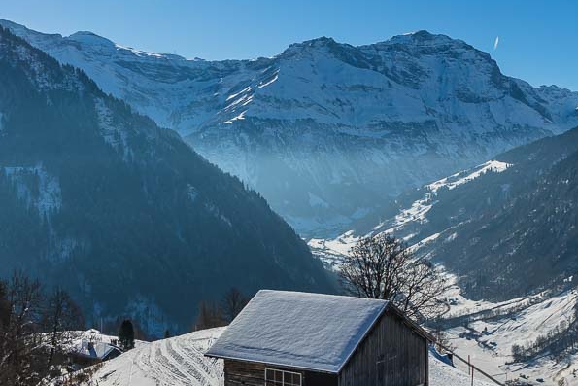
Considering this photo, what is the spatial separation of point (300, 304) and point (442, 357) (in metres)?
33.4

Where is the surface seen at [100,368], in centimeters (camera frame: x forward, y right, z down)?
(6240, -1768, 1668)

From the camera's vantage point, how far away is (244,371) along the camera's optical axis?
1255 inches

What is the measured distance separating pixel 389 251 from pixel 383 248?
2.34ft

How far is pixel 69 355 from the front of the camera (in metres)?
64.1

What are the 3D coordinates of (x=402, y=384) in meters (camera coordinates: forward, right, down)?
(34.39, 6.33, 10.41)

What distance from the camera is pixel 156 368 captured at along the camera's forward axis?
5383 centimetres

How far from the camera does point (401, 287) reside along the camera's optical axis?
57.2 metres

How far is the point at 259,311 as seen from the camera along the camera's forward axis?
3420 centimetres

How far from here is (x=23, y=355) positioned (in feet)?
120

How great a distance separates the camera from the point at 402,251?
59.2 m

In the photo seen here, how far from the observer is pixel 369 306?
32.0 m

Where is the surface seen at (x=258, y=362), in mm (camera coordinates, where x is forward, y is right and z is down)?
(30815, -1316, 8089)

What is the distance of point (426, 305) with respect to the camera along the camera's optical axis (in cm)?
6323
